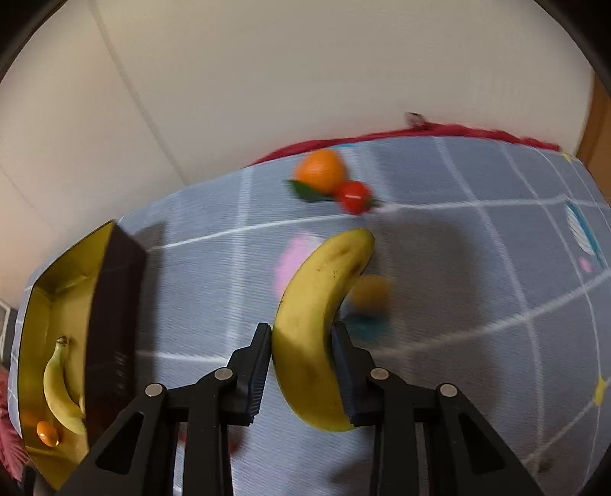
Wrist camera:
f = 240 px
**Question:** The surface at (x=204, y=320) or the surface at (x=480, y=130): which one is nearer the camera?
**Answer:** The closer one is the surface at (x=204, y=320).

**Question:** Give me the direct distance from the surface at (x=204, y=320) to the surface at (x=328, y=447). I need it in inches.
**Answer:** Approximately 4.8 inches.

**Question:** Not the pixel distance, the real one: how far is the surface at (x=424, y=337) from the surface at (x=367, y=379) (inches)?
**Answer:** Somewhere around 2.7 inches.

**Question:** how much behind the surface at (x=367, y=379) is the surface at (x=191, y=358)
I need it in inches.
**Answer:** Close to 2.7 inches.

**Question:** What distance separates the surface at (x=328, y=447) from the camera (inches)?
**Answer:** Roughly 4.0 inches from the viewpoint.

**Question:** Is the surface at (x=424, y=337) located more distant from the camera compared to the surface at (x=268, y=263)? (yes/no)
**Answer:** No

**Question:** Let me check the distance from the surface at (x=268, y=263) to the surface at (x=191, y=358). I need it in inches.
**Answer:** Straight line: 3.6 inches.

